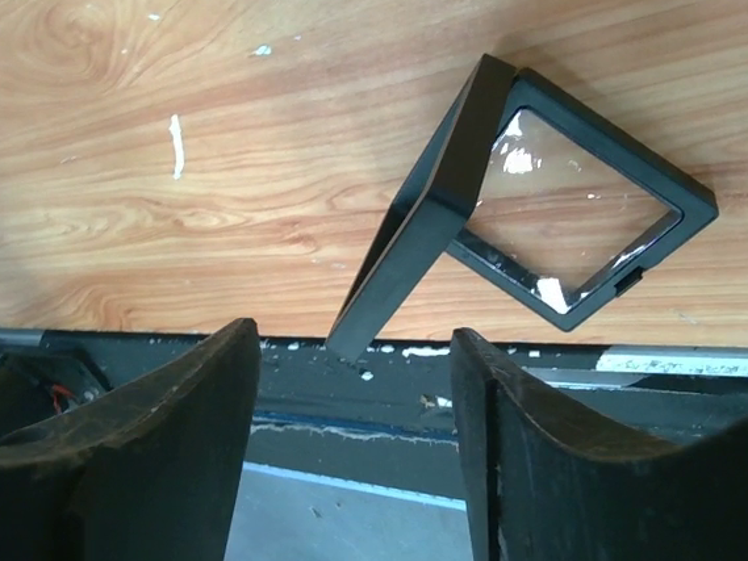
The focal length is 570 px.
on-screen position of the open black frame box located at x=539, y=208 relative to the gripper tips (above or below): above
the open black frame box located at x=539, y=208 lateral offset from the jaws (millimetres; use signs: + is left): -61
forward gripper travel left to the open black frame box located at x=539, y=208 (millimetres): 54
